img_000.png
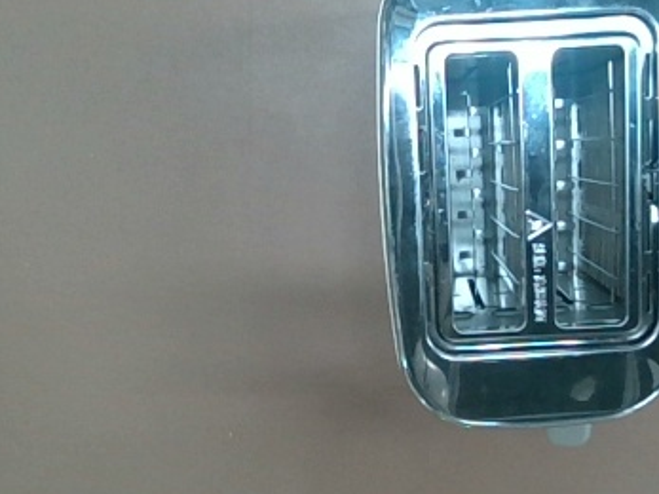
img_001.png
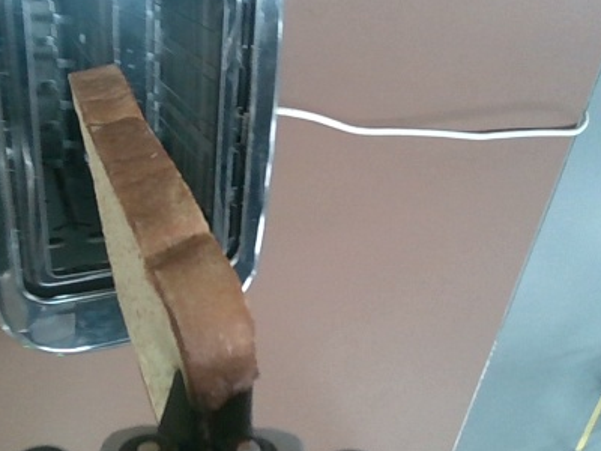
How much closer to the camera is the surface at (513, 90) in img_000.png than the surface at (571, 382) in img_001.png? 93.5 inches.
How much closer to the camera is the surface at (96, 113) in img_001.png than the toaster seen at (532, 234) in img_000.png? 7.2 inches.
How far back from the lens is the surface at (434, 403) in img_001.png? 33.2 inches.
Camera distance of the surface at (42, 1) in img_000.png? 22.0 inches.
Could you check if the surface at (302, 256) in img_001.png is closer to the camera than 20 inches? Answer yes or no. No.
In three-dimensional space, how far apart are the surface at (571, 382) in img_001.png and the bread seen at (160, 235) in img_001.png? 116.9 inches.
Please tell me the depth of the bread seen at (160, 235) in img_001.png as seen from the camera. 5.6 inches.
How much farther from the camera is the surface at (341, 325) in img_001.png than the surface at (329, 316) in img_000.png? 4.5 inches.
